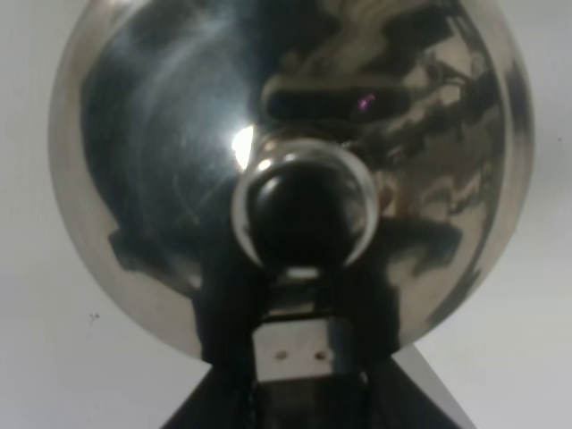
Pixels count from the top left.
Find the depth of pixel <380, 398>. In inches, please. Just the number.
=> 3.6
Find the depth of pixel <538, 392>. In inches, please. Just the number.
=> 10.8
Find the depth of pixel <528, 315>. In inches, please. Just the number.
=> 9.9
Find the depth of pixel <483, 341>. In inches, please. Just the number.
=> 11.0
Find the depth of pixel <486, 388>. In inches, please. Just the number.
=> 11.7
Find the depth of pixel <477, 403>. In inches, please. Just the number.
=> 12.2
